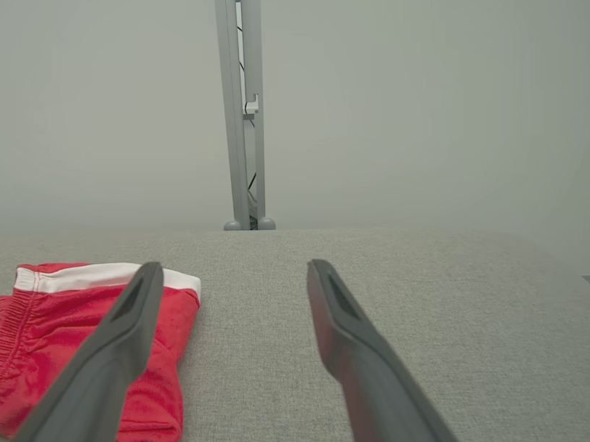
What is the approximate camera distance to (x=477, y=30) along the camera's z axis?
681 mm

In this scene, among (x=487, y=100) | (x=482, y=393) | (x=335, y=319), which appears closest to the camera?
(x=335, y=319)

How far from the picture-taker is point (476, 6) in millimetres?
664

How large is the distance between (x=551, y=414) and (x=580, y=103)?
0.69 m

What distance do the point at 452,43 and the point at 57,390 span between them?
2.561 ft

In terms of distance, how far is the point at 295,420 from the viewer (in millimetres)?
239

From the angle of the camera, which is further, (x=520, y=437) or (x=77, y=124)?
(x=77, y=124)

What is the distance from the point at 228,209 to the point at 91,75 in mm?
378

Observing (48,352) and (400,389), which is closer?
(400,389)

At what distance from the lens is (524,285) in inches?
15.84

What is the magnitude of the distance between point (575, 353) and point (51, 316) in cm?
42.2

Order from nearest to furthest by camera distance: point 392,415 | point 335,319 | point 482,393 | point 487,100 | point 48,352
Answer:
point 392,415, point 335,319, point 48,352, point 482,393, point 487,100

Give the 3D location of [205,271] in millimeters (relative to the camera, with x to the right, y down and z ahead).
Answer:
(-100, 57, 392)

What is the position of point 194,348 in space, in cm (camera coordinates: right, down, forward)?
(-8.4, 10.7, 28.7)

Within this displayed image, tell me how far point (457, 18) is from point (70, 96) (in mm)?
714

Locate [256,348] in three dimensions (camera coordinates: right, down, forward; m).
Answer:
(-0.032, 0.106, 0.292)

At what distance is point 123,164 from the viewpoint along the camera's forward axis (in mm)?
722

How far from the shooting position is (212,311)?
330 millimetres

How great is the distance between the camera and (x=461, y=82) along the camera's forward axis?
0.72m

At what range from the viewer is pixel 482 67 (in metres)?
0.71

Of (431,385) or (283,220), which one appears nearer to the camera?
(431,385)

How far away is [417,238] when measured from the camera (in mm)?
494

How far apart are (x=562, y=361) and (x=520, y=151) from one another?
583 mm
